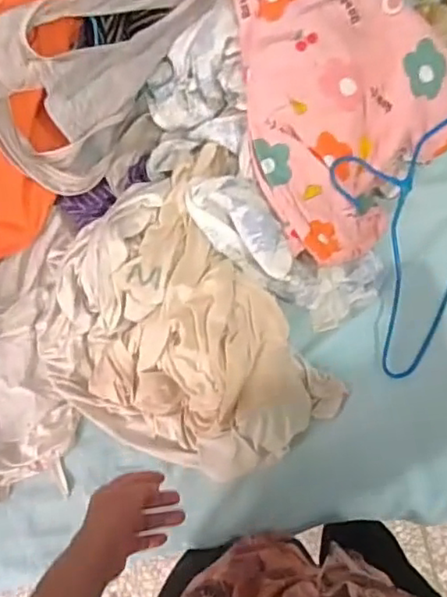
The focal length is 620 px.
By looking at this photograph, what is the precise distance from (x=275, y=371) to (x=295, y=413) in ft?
0.19

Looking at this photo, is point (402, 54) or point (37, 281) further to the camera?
point (37, 281)

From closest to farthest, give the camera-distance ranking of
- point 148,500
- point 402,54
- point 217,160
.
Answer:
point 148,500, point 402,54, point 217,160

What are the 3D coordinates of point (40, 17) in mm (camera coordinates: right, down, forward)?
(-218, -332, 763)

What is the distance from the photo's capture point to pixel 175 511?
24.58 inches

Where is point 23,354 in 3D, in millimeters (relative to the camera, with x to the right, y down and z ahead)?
(-261, 74, 794)

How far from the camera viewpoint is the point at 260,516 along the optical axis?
2.443 ft

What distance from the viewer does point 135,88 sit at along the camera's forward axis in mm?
754

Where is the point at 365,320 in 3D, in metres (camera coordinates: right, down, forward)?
(0.171, 0.028, 0.752)

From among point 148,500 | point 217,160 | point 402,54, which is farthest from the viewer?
point 217,160

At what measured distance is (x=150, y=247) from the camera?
70.6cm

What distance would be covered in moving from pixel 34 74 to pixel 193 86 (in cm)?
19.8

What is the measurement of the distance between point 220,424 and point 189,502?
0.417 ft

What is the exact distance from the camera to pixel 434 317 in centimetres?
74.7

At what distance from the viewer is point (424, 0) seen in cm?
75.7

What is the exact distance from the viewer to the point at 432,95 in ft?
2.26

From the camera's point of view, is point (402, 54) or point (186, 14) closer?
point (402, 54)

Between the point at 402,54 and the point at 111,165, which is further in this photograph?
the point at 111,165

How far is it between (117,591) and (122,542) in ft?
2.97

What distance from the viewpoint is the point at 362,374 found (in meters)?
0.75

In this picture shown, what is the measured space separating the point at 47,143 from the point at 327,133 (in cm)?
36.6

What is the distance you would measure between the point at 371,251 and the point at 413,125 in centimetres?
14.3

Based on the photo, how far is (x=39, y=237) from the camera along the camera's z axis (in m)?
0.81
